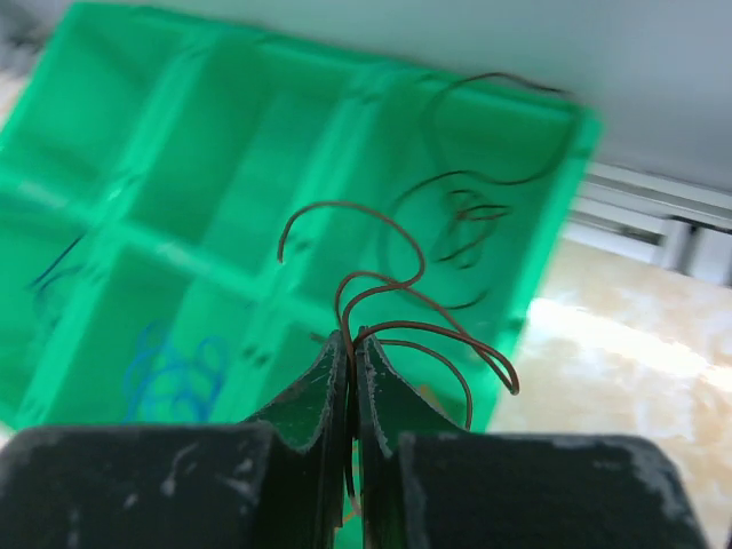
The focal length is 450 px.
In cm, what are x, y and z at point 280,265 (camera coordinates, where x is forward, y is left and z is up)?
(23.3, 4.4, 0.6)

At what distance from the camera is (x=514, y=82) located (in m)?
0.27

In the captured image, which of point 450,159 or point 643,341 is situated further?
point 450,159

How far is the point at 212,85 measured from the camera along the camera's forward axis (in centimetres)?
29.0

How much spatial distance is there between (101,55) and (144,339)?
220 millimetres

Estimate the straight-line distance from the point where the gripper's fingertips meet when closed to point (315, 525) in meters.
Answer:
0.09

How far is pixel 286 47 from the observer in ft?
1.00

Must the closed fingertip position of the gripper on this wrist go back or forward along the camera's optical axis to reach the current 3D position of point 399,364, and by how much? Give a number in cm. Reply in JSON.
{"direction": "forward", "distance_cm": 6.5}

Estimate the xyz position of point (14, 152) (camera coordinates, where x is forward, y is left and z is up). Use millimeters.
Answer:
(308, 245, 87)

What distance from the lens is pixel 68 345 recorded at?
267mm

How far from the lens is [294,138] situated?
337 mm

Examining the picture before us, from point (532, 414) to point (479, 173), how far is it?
0.514ft

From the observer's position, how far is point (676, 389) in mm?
252

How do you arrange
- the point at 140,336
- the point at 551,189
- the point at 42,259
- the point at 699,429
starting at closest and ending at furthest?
the point at 551,189 < the point at 699,429 < the point at 140,336 < the point at 42,259

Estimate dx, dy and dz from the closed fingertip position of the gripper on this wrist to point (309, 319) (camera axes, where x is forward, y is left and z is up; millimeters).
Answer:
(77, 25, -1)

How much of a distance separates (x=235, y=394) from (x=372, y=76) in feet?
0.61

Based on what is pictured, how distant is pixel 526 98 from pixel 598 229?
0.10m

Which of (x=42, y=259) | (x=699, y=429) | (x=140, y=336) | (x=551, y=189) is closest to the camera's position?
(x=551, y=189)

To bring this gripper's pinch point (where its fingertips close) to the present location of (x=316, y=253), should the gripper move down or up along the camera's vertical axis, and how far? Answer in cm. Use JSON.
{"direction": "up", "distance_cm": 3.3}

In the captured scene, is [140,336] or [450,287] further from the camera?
[140,336]

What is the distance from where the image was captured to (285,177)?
333 millimetres

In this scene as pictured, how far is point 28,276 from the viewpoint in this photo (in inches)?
13.72

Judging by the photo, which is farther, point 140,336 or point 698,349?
point 140,336

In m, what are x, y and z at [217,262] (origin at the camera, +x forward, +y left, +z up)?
(0.241, 0.080, 0.009)

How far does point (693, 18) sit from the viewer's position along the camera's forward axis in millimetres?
188

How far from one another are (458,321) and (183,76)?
0.23 metres

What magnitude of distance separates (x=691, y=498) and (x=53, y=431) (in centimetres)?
31.0
